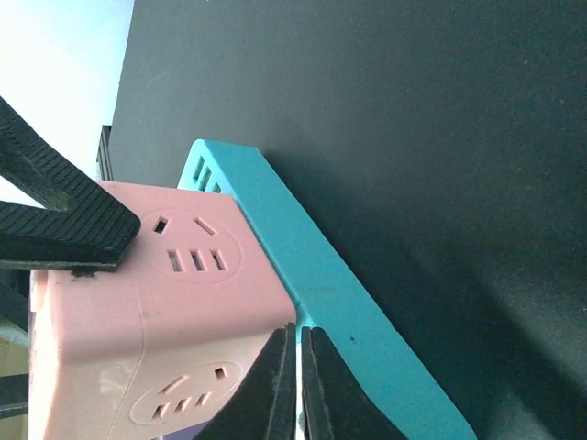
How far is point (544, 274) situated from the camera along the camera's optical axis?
0.262 ft

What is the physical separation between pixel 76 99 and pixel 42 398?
2.091ft

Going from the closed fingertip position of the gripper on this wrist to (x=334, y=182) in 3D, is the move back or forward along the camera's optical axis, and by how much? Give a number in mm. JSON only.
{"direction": "forward", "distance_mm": 42}

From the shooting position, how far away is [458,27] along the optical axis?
9.9 centimetres

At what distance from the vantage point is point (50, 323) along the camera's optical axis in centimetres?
7.2

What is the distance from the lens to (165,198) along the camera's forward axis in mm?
115

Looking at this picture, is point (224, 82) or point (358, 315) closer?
point (358, 315)

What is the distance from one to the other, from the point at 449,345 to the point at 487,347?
0.01 m

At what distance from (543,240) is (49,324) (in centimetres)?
11.0

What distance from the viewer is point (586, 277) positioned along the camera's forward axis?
2.91 inches

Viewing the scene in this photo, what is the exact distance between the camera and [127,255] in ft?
0.30

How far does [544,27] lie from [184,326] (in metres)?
0.11

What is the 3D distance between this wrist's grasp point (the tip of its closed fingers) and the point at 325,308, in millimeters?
14

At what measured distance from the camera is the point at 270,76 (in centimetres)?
18.0

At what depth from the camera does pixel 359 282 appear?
122 mm

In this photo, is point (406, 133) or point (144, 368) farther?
point (406, 133)

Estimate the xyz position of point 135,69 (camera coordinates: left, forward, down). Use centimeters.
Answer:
(19.2, 44.3, -18.9)

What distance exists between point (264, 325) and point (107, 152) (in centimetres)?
59.1

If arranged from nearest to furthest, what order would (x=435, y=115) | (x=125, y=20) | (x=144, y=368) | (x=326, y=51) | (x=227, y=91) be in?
(x=144, y=368), (x=435, y=115), (x=326, y=51), (x=227, y=91), (x=125, y=20)

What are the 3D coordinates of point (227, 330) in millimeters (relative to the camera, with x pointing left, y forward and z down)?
(16, 89, 27)

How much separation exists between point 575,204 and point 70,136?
735mm

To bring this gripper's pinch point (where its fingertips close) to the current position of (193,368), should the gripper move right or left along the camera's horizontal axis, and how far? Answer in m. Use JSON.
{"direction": "left", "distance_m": 0.027}

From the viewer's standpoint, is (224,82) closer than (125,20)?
Yes

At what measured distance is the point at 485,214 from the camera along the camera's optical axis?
91 mm

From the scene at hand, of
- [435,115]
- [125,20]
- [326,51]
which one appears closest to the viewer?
[435,115]

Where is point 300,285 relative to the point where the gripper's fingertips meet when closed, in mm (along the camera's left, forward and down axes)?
(0, 13, -14)

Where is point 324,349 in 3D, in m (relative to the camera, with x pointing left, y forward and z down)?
(-0.007, 0.077, 0.028)
